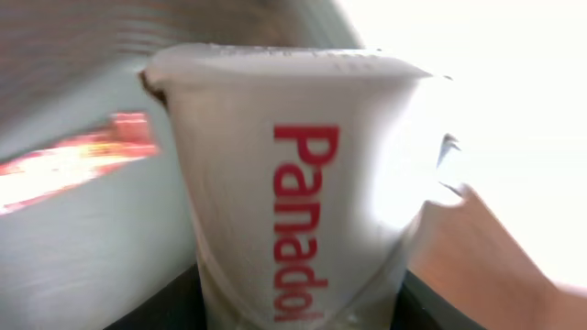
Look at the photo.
> Quick one: depth of point (x=491, y=292), in mm? No need to be exact. Tell me briefly.
Roughly 767 millimetres.
> Distance from camera: which is greater, point (x=359, y=41) or point (x=150, y=117)? Tell me briefly.
Point (x=359, y=41) is further away.
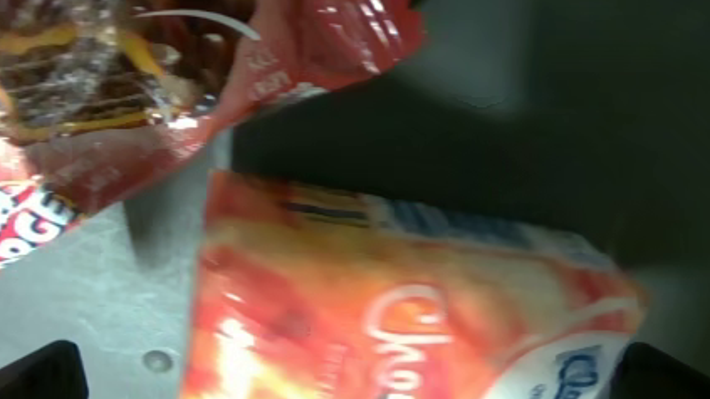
> Quick one: depth of point (x=136, y=39), in mm? No need to be exact. Tell me briefly.
Roughly 74 millimetres.
> Distance from camera: which is greater, point (x=120, y=62) or point (x=430, y=215)? Tell me briefly.
Point (x=430, y=215) is further away.
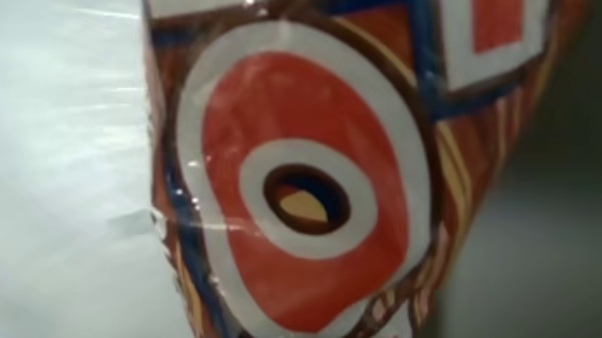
> Quick one: depth of point (x=92, y=175), in mm? No need to be exact. Tell me briefly.
Roughly 124 millimetres.
> Distance from camera: which is greater, point (x=11, y=257) or point (x=552, y=135)? Tell me briefly.
Point (x=11, y=257) is further away.
